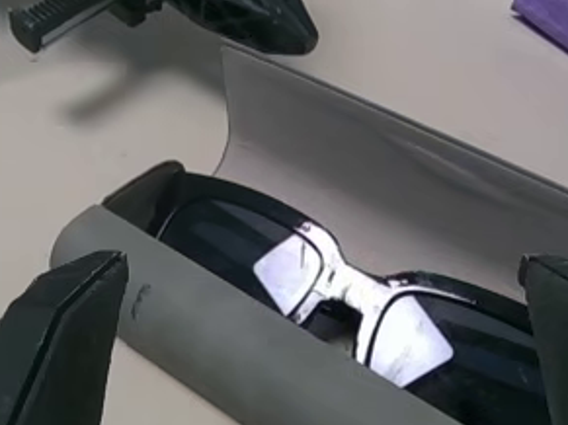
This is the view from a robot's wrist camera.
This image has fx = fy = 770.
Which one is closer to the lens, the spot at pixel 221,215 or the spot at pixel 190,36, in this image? spot at pixel 221,215
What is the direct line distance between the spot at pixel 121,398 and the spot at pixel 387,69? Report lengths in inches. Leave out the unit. 7.3
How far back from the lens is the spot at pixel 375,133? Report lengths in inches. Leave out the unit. 9.2
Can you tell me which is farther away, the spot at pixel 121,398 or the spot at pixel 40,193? spot at pixel 40,193
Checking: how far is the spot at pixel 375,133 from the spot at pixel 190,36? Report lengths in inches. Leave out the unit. 5.4
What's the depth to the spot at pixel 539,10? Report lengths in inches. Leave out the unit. 13.7
